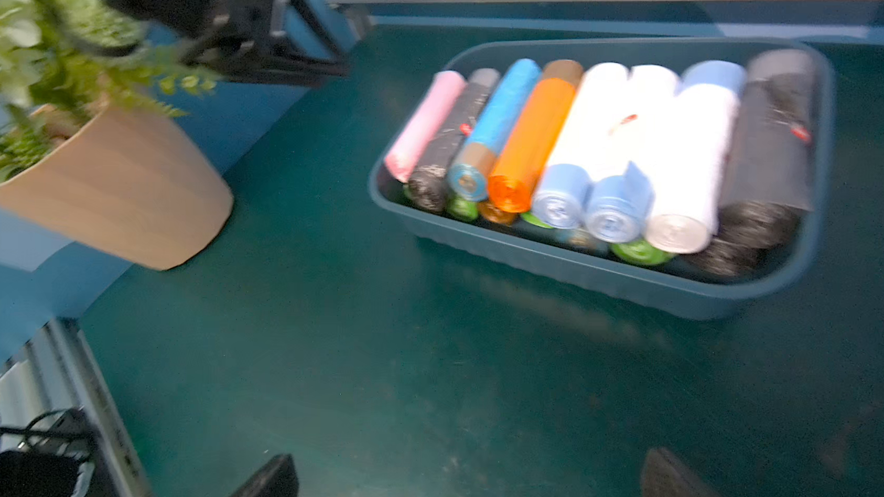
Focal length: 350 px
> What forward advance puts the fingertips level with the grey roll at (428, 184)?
282 millimeters
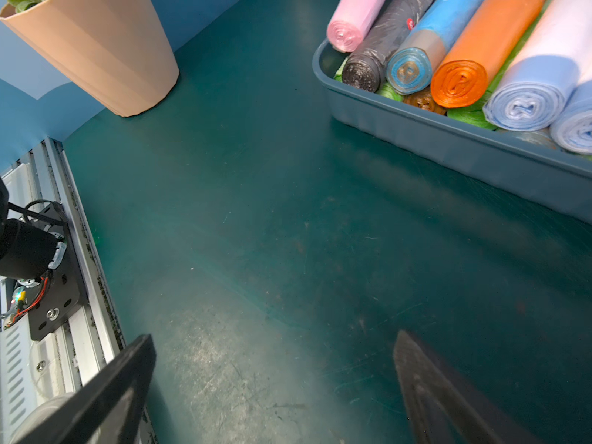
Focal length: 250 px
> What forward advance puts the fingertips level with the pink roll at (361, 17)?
263 millimeters
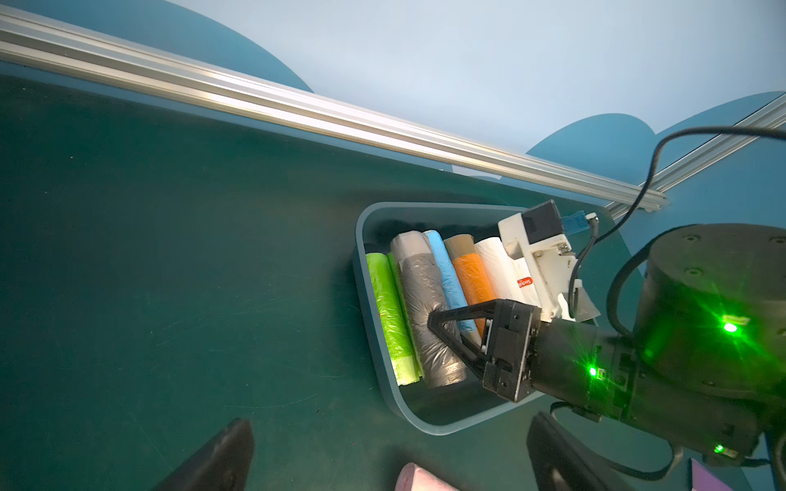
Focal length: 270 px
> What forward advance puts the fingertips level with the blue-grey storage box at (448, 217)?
324 millimeters
